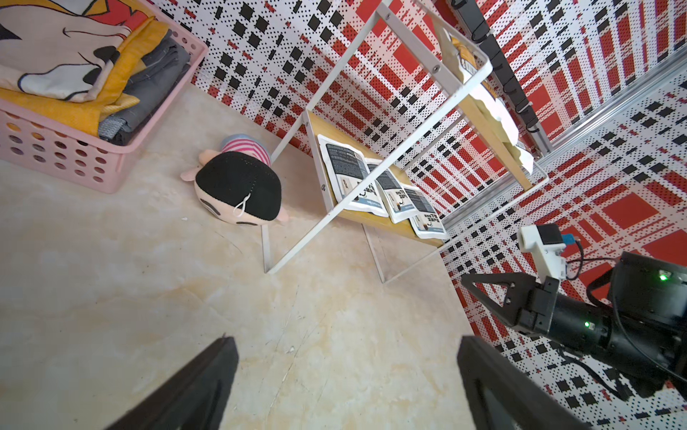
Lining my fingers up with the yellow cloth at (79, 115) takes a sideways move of 10.2 inches left.
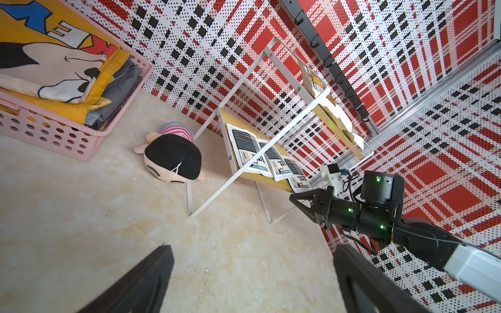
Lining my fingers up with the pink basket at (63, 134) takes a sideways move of 11.2 inches left.
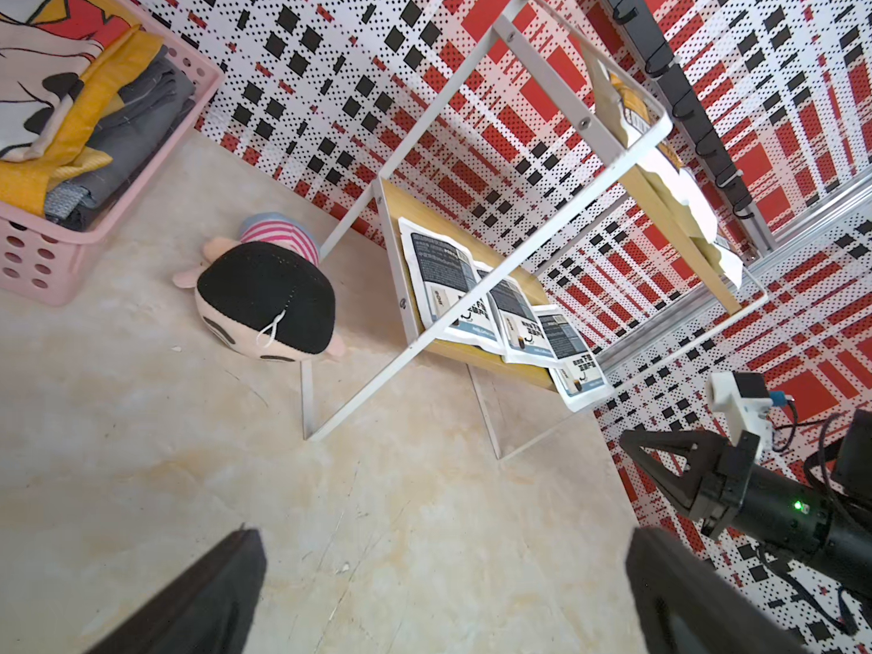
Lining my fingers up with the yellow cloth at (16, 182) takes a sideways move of 10.2 inches left.
